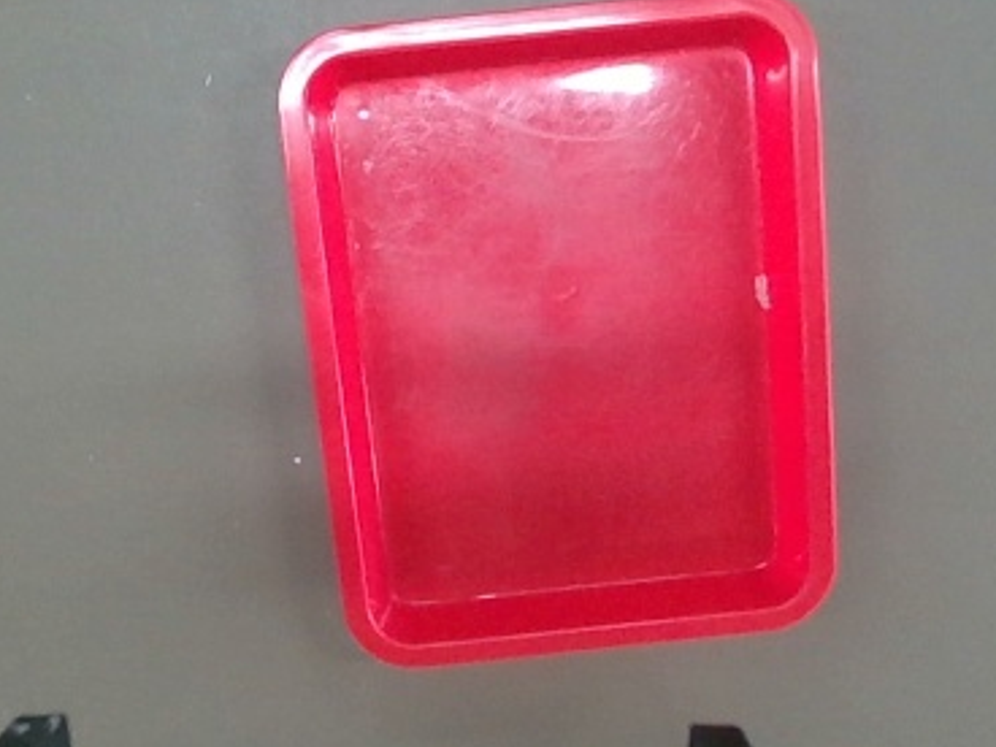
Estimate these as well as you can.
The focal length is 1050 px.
How wide is the red tray at 556,209, so I know how far to open the claw (mm)? Roughly is fine. Format: JSON -> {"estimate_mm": 264}
Please report the distance between the lens and the red tray at 556,209. Measure in mm. Roughly is fine. Format: JSON -> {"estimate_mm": 552}
